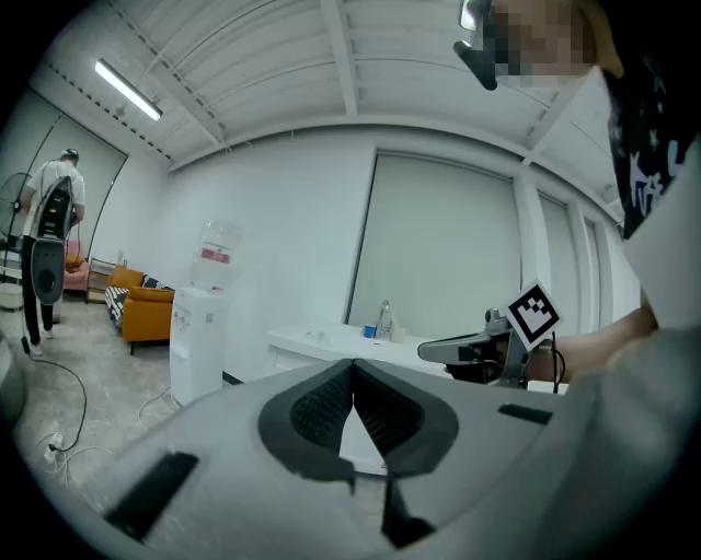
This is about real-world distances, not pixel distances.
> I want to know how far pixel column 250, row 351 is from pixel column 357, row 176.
Roughly 178 cm.
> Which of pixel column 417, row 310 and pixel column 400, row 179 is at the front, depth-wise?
Pixel column 417, row 310.
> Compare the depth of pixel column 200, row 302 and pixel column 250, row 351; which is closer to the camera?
Pixel column 200, row 302.
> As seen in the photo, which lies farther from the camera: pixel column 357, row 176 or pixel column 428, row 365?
Pixel column 357, row 176.
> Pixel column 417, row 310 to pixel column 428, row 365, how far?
Roughly 68 cm.
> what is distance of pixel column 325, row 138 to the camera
Roughly 151 cm.
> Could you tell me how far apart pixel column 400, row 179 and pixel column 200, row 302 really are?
Roughly 190 cm.
